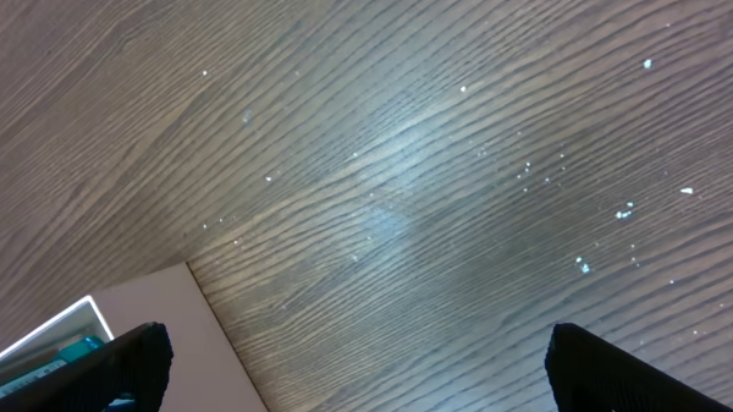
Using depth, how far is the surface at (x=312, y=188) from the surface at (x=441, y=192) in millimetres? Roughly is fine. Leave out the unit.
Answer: 105
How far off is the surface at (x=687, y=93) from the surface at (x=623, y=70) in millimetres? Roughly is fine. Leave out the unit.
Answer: 42
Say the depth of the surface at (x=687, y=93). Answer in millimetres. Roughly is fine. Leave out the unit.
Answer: 270
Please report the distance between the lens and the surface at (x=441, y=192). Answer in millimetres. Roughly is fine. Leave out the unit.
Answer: 308
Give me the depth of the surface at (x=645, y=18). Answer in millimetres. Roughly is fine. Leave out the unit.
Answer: 271
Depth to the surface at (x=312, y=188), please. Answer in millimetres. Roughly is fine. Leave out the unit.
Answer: 329
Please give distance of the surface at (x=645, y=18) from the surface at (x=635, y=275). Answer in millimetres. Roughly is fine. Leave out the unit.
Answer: 177
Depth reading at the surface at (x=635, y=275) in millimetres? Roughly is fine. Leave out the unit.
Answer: 285
